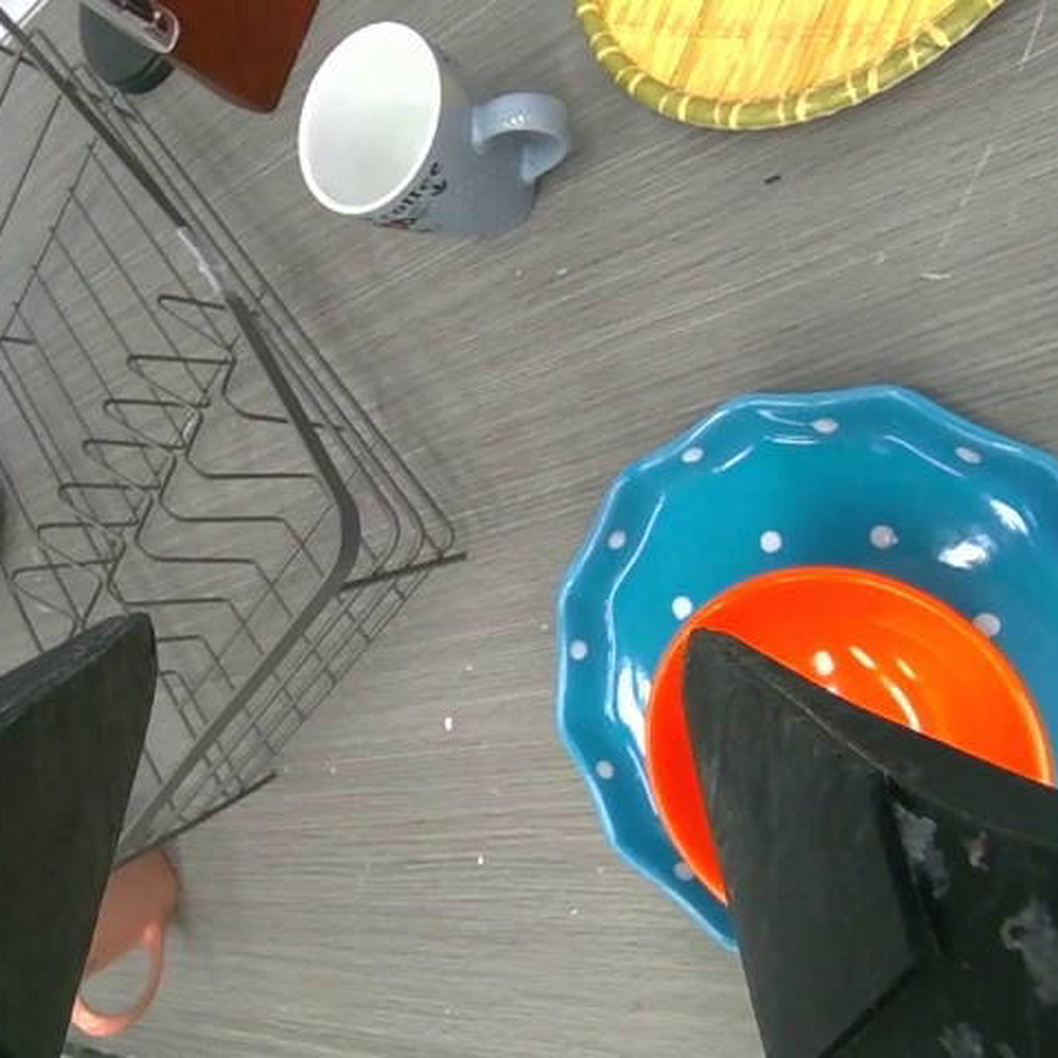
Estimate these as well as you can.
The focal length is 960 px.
Question: If the photo were rotated 180 degrees, would the small grey mug at (x=422, y=159) be to the left or right of the pink mug at (x=142, y=887)?
Options: right | left
Answer: left

Question: When adding a border on one side to centre the orange bowl at (x=849, y=627), which side is left without a border, right or left?
Options: right | left
Answer: left

Question: Is the pink mug at (x=142, y=887)'s center x pixel coordinate greater than the small grey mug at (x=422, y=159)'s?
Options: yes | no
Answer: no

